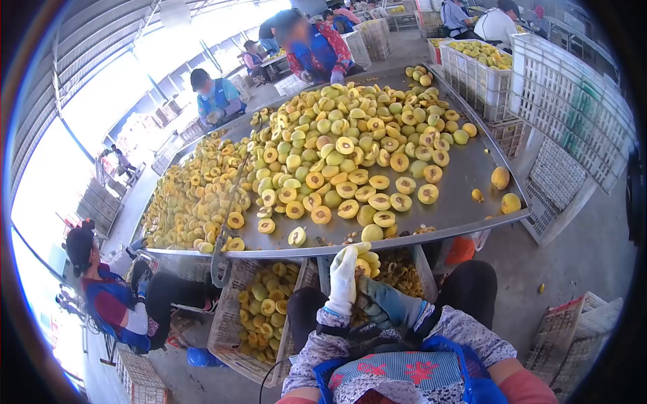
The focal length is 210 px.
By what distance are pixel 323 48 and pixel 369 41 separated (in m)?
1.080

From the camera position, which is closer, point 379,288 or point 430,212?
point 379,288

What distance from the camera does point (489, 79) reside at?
1.760 feet

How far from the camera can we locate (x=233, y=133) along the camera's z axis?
1.321m

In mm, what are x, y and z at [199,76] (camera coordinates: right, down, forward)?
(-1010, -939, 1219)

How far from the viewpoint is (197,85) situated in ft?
4.021

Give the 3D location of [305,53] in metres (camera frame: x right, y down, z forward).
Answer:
(-0.139, -0.937, 1.145)

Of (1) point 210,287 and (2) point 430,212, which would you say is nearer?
(2) point 430,212

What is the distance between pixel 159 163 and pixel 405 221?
2.341 metres

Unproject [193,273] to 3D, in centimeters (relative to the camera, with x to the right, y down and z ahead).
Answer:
(-81.1, 48.7, 100.9)

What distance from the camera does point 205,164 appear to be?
1.006m

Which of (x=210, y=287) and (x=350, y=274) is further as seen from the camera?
(x=210, y=287)

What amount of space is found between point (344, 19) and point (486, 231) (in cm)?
257.1

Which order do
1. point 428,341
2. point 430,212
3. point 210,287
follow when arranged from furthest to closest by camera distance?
point 210,287, point 430,212, point 428,341

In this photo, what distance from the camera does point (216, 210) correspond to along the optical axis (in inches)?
31.48

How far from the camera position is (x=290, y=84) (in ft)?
6.205

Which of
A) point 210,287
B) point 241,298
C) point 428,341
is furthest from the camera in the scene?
point 210,287

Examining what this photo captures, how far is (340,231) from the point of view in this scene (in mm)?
586

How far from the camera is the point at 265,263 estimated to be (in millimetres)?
882

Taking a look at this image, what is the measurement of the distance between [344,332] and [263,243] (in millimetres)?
420

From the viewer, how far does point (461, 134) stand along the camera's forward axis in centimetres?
58.4

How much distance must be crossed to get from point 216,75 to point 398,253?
31.112 ft

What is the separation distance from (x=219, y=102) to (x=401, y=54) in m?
1.959
